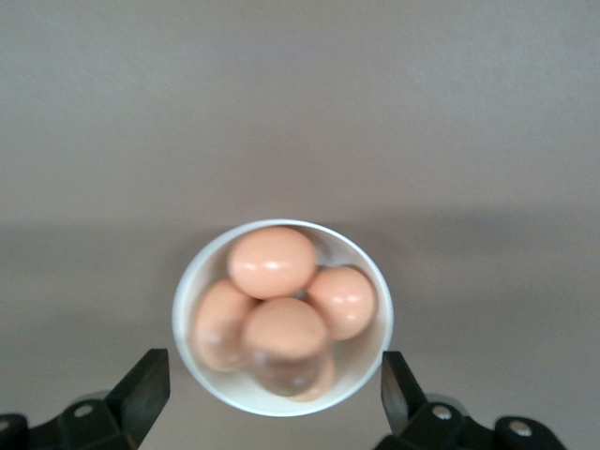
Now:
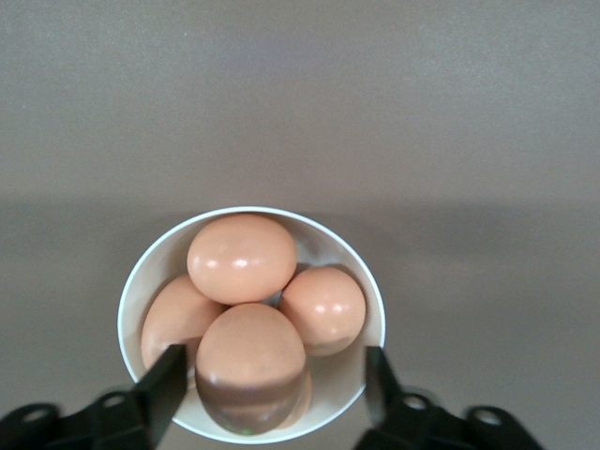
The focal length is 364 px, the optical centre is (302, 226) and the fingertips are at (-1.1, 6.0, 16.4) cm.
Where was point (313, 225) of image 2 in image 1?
[328, 232]
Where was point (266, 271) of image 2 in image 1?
[293, 271]
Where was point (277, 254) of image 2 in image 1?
[300, 258]
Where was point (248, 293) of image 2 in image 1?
[280, 290]
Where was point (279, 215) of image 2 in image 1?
[300, 226]
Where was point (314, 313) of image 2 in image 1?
[333, 303]
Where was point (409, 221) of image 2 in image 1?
[410, 225]
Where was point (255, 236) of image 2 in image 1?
[282, 244]
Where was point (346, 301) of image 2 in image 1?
[358, 293]
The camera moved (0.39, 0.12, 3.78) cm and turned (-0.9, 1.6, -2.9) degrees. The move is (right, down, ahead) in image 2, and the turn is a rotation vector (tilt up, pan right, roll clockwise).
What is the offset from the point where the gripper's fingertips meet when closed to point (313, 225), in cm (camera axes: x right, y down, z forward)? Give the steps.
In image 1: (328, 232)
Lens distortion: small
Corrected for the turn = (328, 232) rotated by (0.9, -1.6, 2.9) degrees = (318, 227)
Shift in x = 318 - 313 = 5 px, too small to triangulate
Depth ≈ 17.1 cm
Right of the camera = (x - centre x) × depth / focal length = (313 - 302) × 17.1 / 364 = 0.5 cm
Down from the camera = (y - centre y) × depth / focal length = (225 - 226) × 17.1 / 364 = 0.0 cm
From the fingertips = (right, down, depth) - fingertips = (0.5, 0.0, 17.1) - (-1.1, 6.0, 16.4) = (1.6, -6.0, 0.7) cm
Is that point where the fingertips would close? no
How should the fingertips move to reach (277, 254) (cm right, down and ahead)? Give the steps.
In image 1: (300, 258)
Lens distortion: small, but the parallax is too slight for a reliable depth
Depth ≈ 16.0 cm
Right of the camera = (x - centre x) × depth / focal length = (277 - 302) × 16.0 / 364 = -1.1 cm
Down from the camera = (y - centre y) × depth / focal length = (254 - 226) × 16.0 / 364 = 1.2 cm
From the fingertips = (right, down, depth) - fingertips = (-1.1, 1.2, 16.0) - (-1.1, 6.0, 16.4) = (0.0, -4.8, -0.4) cm
Is that point where the fingertips would close? no
